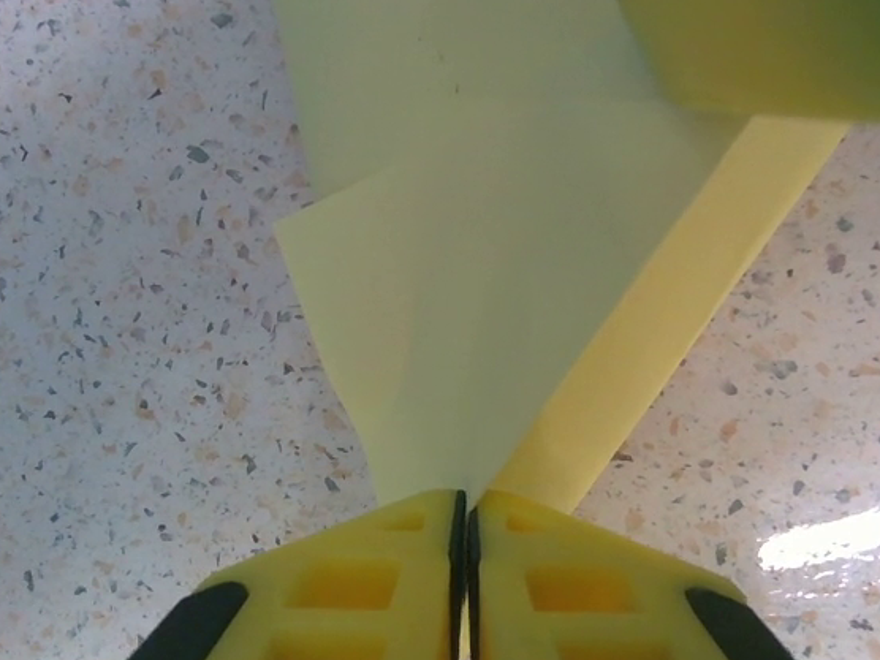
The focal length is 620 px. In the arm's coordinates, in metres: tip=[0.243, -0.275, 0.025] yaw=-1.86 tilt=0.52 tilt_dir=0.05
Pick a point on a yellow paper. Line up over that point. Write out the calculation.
Yellow paper: pixel (458, 325)
Where the gripper would land: (483, 489)
Offset right in the image ≈ -0.005 m
Offset up in the image ≈ 0.030 m
Image right, in the arm's axes = (cos(yaw), sin(yaw)) = (cos(-1.86), sin(-1.86)) = (-0.285, -0.958)
Image up, in the arm's axes = (-sin(yaw), cos(yaw)) = (0.958, -0.285)
Move = offset right · image right + offset up · image up = -0.005 · (-0.285, -0.958) + 0.030 · (0.958, -0.285) = (0.030, -0.004) m
New position = tip + move = (0.243, -0.275) + (0.030, -0.004) = (0.273, -0.279) m
Length of the move = √(0.030² + (-0.004)²) = 0.030 m
Lined up already (within 0.02 m)? 0.030 ≥ 0.02, so no
